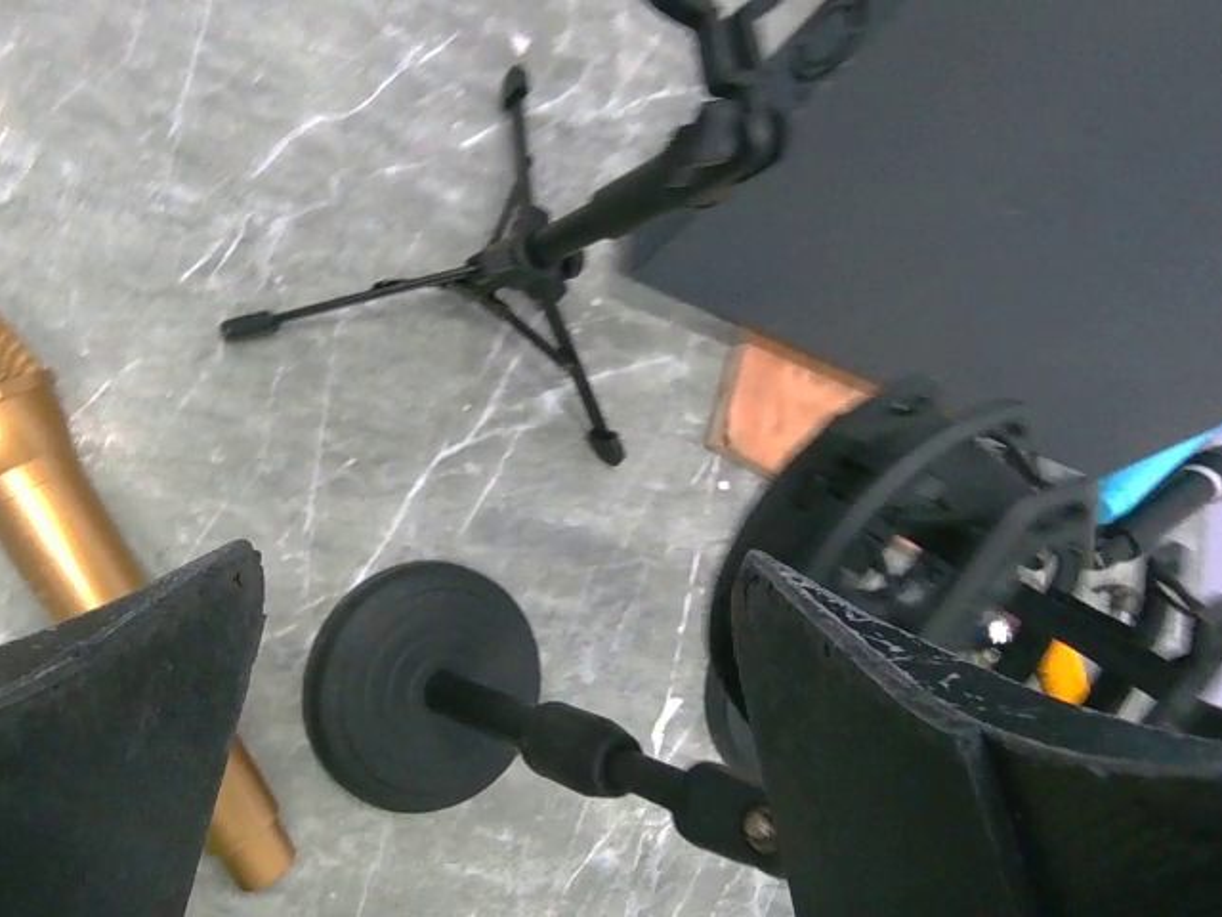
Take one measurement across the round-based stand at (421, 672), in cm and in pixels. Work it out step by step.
Real size ≈ 10.9 cm
Edges: (421, 562), (421, 810)
Size in pixels = 810 - 562 = 248 px
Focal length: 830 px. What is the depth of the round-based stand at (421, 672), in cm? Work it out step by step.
Distance = focal length * real size / size in pixels = 830 * 10.9 / 248 = 36.5 cm
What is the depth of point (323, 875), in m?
0.347
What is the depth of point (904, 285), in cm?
41.9
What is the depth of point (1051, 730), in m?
0.071
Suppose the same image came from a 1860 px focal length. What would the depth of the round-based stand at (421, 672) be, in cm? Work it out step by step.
Distance = focal length * real size / size in pixels = 1860 * 10.9 / 248 = 81.8 cm
